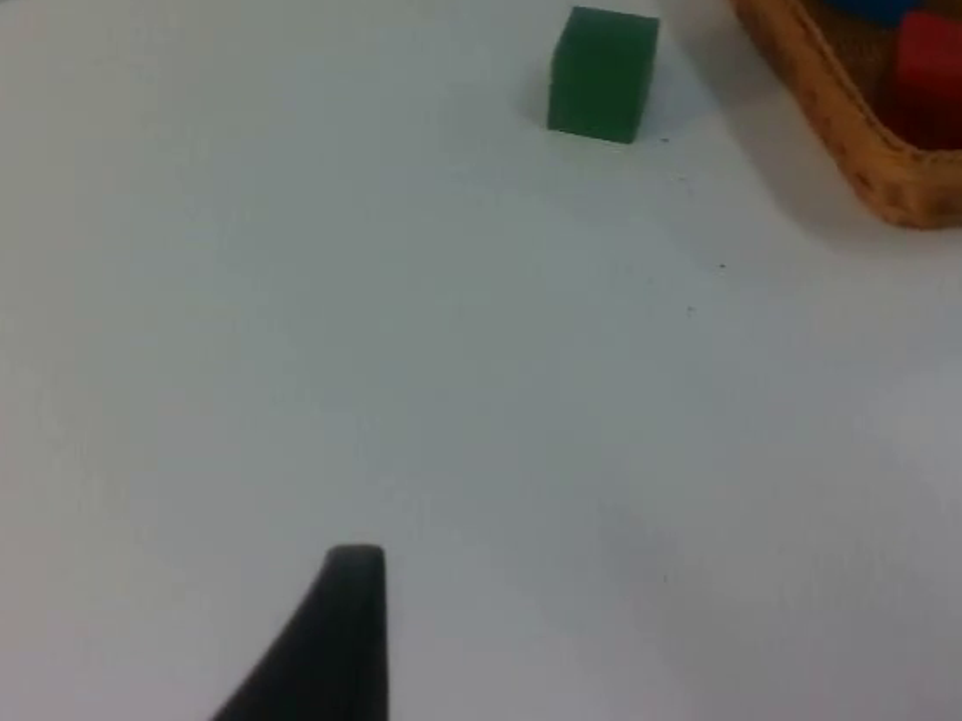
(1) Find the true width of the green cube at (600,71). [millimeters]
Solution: Looks like 54 millimeters.
